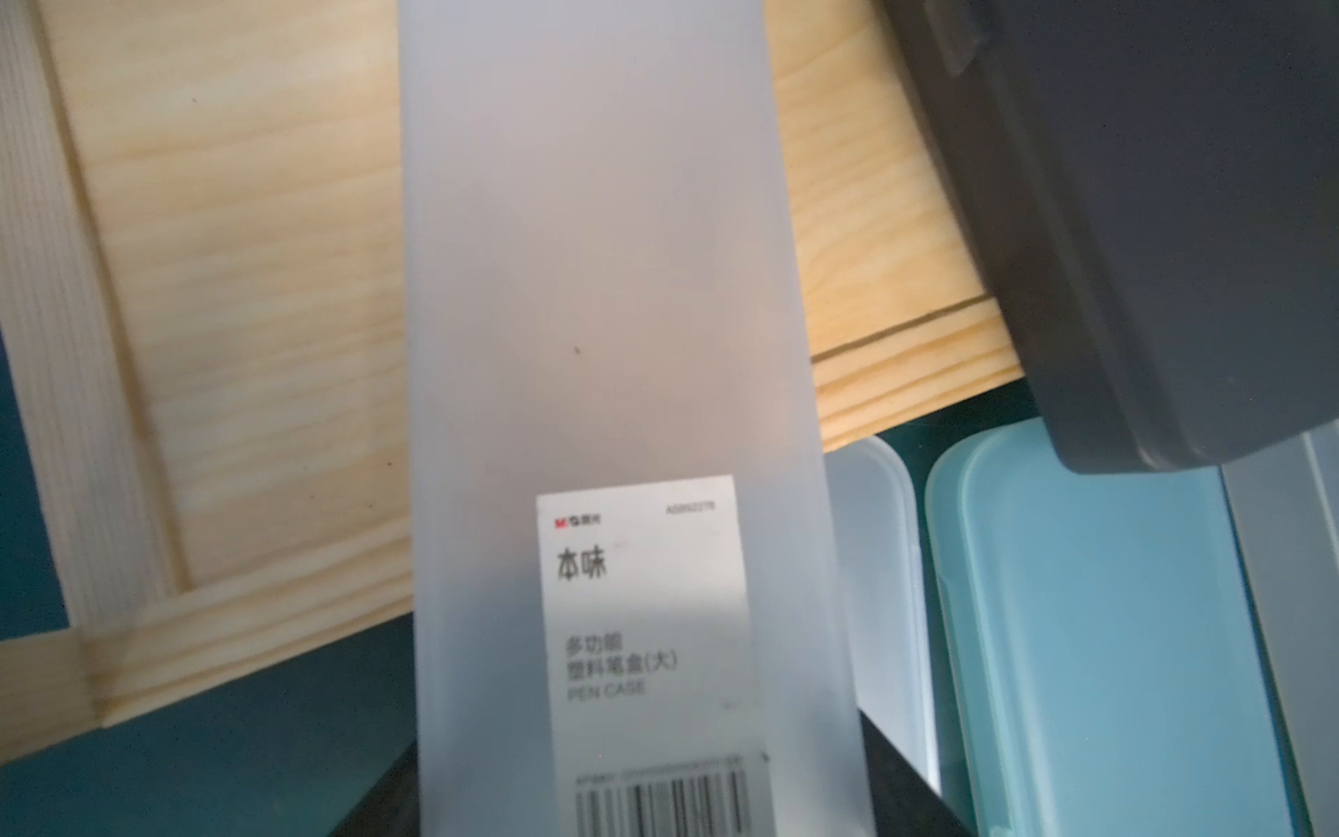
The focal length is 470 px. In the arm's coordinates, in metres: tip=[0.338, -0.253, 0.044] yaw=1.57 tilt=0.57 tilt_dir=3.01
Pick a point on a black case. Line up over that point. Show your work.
Black case: pixel (1132, 129)
Going straight down, the gripper lands at: (662, 711)
Error right in the image ≈ 0.102 m
Error up in the image ≈ 0.115 m
Image right, in the arm's axes = (cos(yaw), sin(yaw)) = (cos(1.57), sin(1.57)) = (0.001, 1.000)
Image up, in the arm's axes = (-sin(yaw), cos(yaw)) = (-1.000, 0.001)
Move = error right × image right + error up × image up = 0.102 × (0.001, 1.000) + 0.115 × (-1.000, 0.001) = (-0.115, 0.102) m
Target = tip + move = (0.338, -0.253) + (-0.115, 0.102) = (0.223, -0.151) m
Length of the move = √((-0.115)² + 0.102²) = 0.154 m
Already lined up (within 0.02 m)? 0.154 ≥ 0.02, so no
